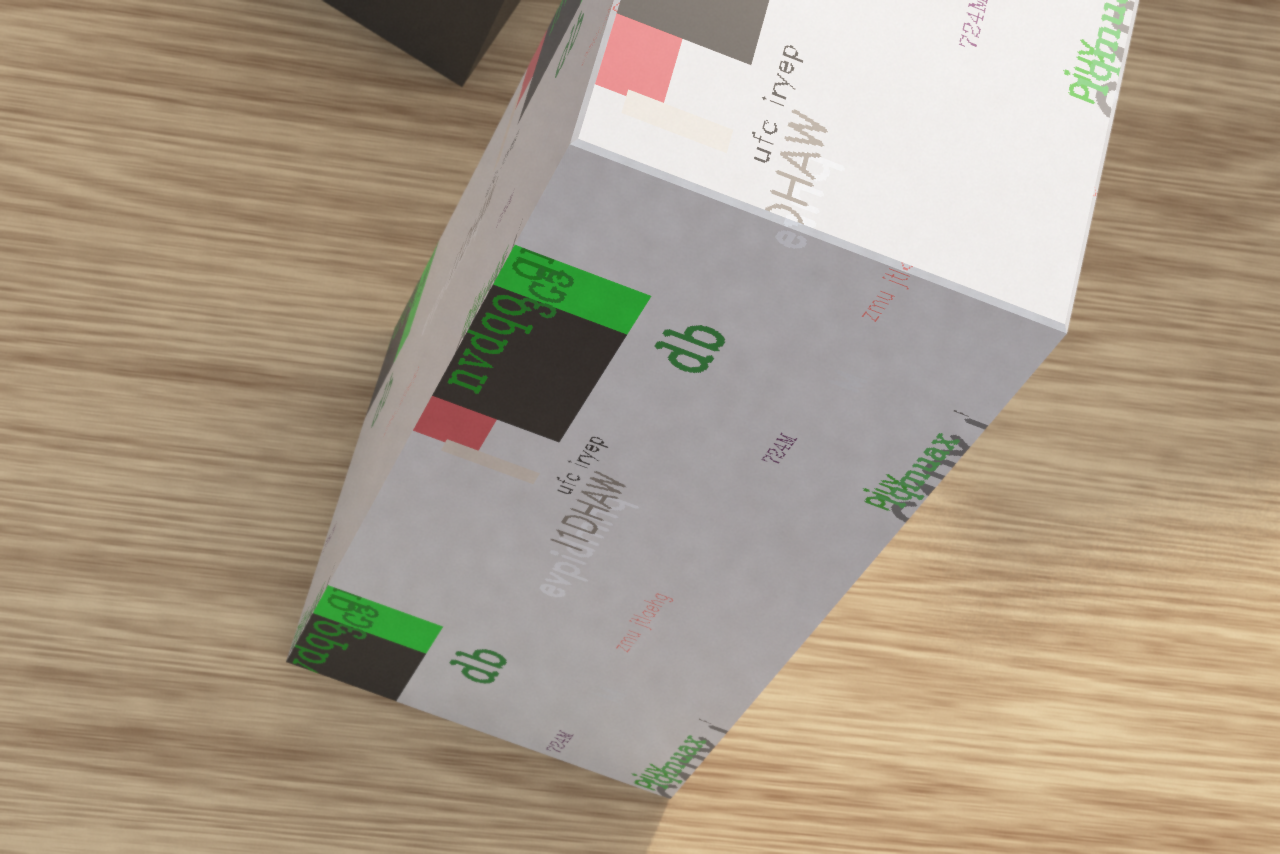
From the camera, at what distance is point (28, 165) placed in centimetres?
69.8

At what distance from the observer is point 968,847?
0.693 meters

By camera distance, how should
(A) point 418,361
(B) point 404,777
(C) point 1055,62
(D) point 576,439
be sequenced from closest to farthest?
(C) point 1055,62 < (D) point 576,439 < (A) point 418,361 < (B) point 404,777

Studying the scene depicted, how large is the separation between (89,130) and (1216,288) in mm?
231

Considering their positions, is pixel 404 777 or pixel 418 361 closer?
pixel 418 361

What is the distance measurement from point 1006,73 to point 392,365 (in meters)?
0.175

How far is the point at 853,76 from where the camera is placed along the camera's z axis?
1.730ft

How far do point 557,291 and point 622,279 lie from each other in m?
0.012

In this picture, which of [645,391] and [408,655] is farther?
[408,655]

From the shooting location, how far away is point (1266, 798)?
0.716m

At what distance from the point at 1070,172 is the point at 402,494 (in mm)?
132

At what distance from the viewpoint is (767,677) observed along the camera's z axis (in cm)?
62.9

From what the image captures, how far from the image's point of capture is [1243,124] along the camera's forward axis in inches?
30.96

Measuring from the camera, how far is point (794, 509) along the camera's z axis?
0.579m

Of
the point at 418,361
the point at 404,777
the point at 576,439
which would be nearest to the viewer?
the point at 576,439

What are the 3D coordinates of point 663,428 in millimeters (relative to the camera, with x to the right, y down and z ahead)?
(4, 0, 568)

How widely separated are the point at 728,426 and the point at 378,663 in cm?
12.1

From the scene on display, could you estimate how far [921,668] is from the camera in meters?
0.707

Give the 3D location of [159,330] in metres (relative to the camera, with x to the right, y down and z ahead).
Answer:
(-0.088, -0.018, 0.691)

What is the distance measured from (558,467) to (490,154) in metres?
0.072

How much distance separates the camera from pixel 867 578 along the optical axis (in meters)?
0.712

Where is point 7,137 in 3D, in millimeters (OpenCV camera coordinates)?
(-118, -54, 700)

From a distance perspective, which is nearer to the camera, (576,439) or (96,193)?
(576,439)
